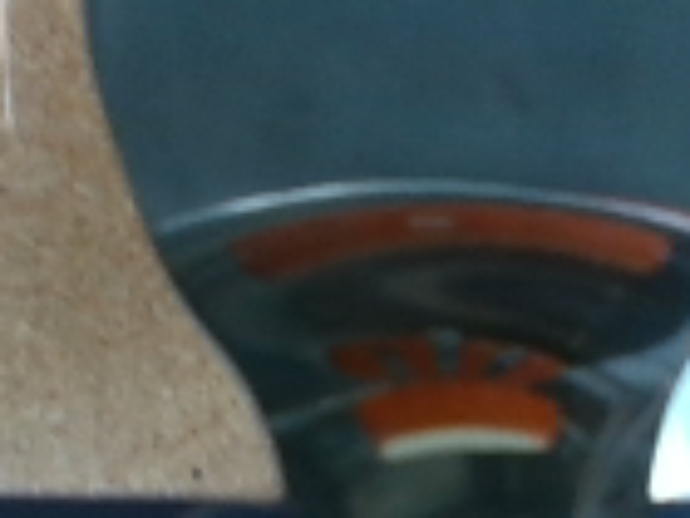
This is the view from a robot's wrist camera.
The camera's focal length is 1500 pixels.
Operator: For the point at (x=101, y=407) and the slotted blade at (x=455, y=2), how much farther from the camera is the first? Report lengths in cm. No need to be exact. Number only.
Robot: 15
Operator: The point at (x=460, y=130) — depth? Report lengths in cm. No need to be exact. Number only.
Robot: 10
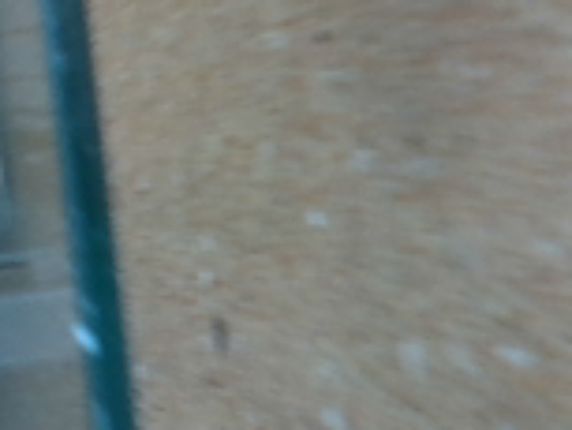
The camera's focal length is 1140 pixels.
Operator: The point at (x=495, y=121) — depth? Report lengths in cm. No need to be exact. Number only.
Robot: 13
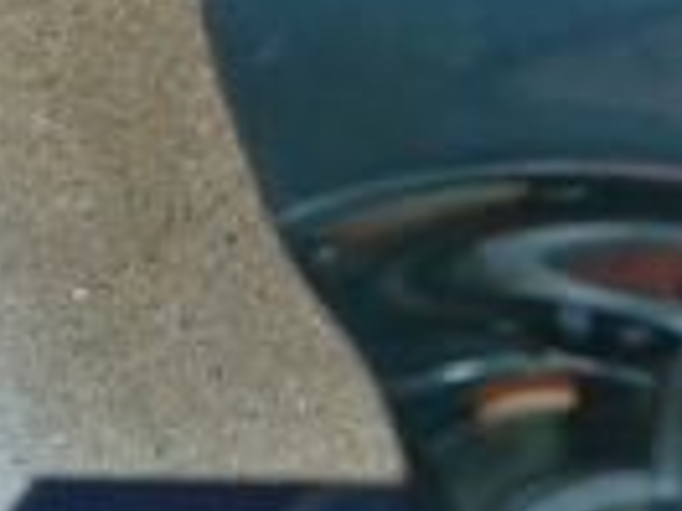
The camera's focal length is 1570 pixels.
Operator: The point at (x=12, y=126) — depth? Report lengths in cm. No need to be exact. Number only.
Robot: 27
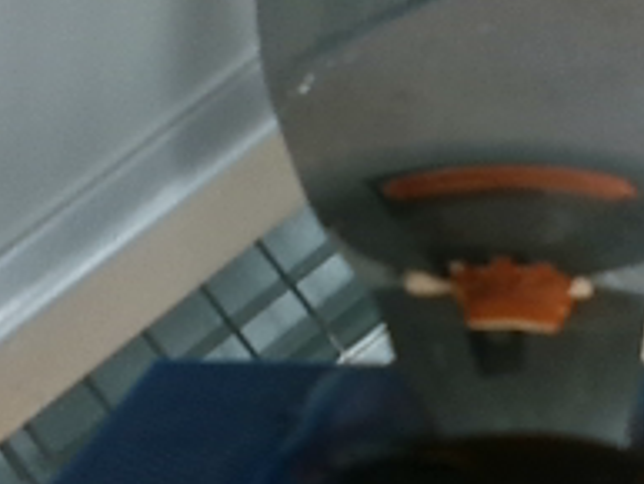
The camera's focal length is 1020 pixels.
Operator: The blue-handled grey spatula at (x=508, y=78) — depth? Report lengths in cm. No need to be exact. Number only.
Robot: 9
